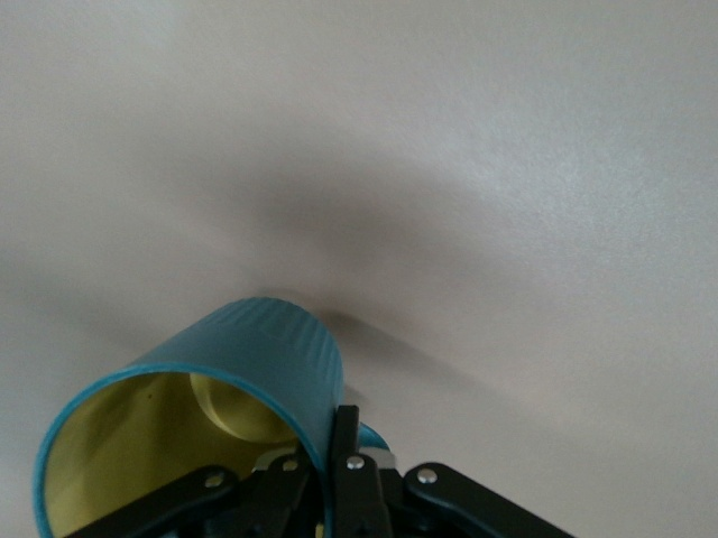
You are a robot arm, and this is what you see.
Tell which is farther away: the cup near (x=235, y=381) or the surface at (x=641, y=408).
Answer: The surface at (x=641, y=408) is farther.
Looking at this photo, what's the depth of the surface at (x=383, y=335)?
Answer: About 8.6 inches.
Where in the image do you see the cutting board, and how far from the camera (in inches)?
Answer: There isn't a cutting board in this view.
